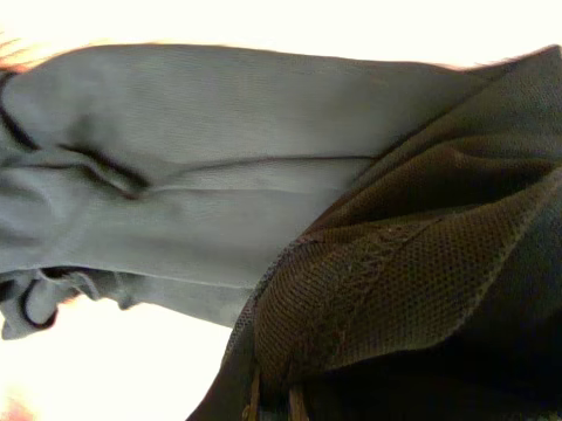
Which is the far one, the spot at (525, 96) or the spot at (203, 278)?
the spot at (203, 278)
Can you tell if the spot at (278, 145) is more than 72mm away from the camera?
yes
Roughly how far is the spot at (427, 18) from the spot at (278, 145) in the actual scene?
roughly 79mm
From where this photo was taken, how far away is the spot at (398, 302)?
roughly 76mm
